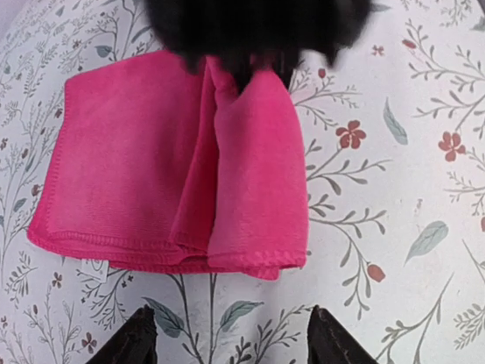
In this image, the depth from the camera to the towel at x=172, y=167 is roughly 178 millimeters.
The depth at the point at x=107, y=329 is 165 millimeters.
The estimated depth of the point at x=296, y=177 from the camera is 123 millimeters.
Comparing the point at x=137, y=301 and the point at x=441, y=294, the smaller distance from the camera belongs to the point at x=441, y=294.
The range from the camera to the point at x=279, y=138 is 124 millimeters.
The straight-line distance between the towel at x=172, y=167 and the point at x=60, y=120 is 150 millimeters.
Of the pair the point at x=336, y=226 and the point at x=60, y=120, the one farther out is the point at x=60, y=120.
